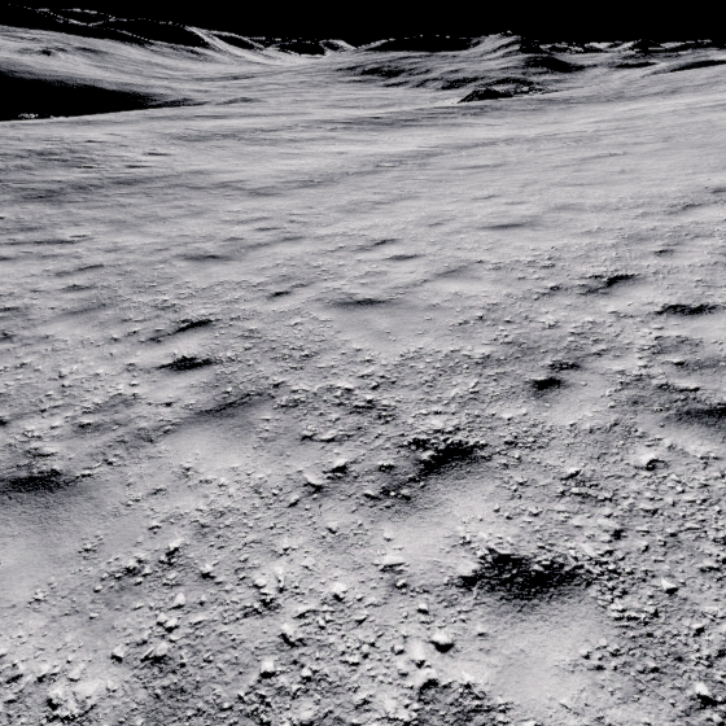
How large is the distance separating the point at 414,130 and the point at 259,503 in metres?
30.4

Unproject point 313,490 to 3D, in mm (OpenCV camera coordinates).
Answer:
(-386, 995, 3187)

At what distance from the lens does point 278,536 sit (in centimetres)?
288

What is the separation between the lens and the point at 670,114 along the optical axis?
2445 centimetres

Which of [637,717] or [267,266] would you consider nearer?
[637,717]

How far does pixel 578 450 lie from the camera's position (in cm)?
322

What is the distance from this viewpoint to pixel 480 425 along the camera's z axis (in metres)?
3.58

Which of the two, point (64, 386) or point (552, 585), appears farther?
point (64, 386)

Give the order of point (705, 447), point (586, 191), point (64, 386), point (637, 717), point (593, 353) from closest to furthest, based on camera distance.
point (637, 717), point (705, 447), point (593, 353), point (64, 386), point (586, 191)

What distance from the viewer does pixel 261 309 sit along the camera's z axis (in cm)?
606

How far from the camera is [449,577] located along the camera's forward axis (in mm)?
2492

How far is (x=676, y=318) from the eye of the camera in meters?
4.67

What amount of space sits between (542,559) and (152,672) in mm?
2347

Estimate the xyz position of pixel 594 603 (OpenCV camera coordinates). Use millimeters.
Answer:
(1297, 1349, 2271)

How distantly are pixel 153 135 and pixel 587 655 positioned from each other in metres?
31.1

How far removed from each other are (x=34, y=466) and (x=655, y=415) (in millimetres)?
5414

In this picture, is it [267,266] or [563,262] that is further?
[267,266]

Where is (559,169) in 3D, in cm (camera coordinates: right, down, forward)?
(595, -584, 1275)

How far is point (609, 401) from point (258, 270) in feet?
19.6

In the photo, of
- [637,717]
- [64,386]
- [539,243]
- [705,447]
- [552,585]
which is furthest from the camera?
[539,243]

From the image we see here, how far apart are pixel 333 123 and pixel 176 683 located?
34.9 metres

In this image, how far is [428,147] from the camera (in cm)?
2098

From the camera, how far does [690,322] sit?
180 inches
